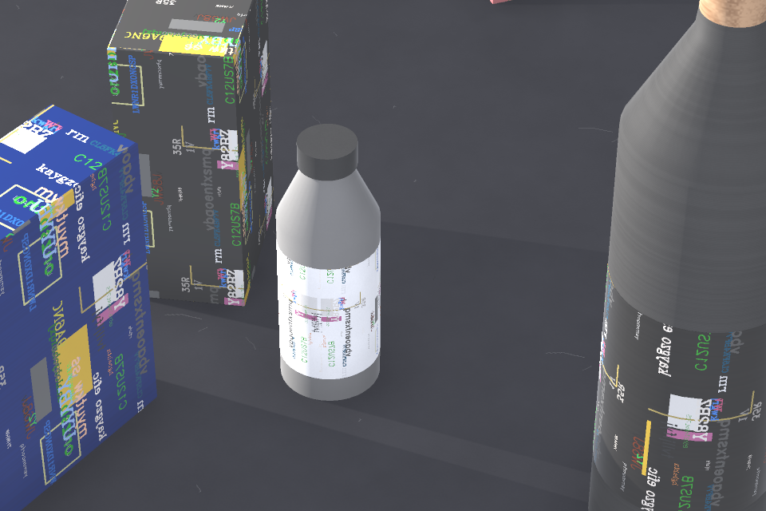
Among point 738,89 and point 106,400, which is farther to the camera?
point 106,400

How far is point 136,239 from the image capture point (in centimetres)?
115.5

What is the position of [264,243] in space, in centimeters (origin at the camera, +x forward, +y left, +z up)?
(132.8, 6.7, 0.7)

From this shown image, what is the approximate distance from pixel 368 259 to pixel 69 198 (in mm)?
165

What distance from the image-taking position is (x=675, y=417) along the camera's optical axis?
1065mm

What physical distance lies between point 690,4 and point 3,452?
606mm

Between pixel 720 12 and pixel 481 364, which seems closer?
pixel 720 12

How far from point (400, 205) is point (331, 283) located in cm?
18.8

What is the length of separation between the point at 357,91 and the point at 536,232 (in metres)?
0.17

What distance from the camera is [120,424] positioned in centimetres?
120.7

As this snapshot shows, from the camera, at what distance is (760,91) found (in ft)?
3.20

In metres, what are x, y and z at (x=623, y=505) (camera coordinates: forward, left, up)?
(1.116, -0.114, -0.119)

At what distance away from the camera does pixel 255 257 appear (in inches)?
51.44

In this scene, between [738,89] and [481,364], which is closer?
[738,89]

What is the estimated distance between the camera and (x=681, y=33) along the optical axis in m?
1.50

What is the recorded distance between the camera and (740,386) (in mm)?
1054

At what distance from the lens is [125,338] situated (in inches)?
46.47
